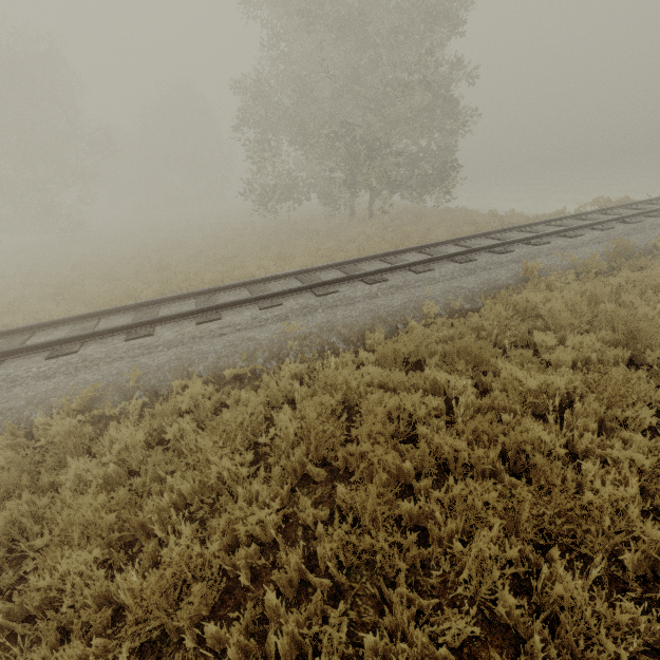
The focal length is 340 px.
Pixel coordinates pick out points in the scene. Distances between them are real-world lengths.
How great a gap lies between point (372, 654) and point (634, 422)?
3822 mm

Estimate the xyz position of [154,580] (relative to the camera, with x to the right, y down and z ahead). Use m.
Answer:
(-1.39, 1.99, 2.70)

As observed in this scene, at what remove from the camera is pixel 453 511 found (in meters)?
3.28

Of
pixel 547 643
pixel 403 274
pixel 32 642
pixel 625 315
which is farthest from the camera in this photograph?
pixel 403 274

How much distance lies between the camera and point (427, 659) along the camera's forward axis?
233 cm

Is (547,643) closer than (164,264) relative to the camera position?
Yes

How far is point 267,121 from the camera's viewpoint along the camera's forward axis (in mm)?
16936

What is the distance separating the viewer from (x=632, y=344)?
17.9ft

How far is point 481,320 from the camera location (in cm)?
648

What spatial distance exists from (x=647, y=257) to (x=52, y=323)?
14523 millimetres

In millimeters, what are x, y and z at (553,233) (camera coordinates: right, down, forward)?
(7115, -3058, 10717)

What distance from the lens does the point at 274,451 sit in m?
4.54

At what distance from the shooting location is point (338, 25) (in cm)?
1330

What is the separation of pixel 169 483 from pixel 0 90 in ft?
108

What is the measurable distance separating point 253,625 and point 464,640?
5.41 ft

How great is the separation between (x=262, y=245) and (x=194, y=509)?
14520 mm

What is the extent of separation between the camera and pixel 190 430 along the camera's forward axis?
4.61m

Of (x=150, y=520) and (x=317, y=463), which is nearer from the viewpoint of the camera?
(x=150, y=520)

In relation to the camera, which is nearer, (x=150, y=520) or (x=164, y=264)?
(x=150, y=520)

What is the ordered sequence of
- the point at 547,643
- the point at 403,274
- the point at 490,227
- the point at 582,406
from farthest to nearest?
the point at 490,227, the point at 403,274, the point at 582,406, the point at 547,643

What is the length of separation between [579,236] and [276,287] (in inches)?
373

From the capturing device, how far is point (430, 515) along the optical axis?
3.35m

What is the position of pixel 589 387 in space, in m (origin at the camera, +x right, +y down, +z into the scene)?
(3.66, 0.80, 4.76)
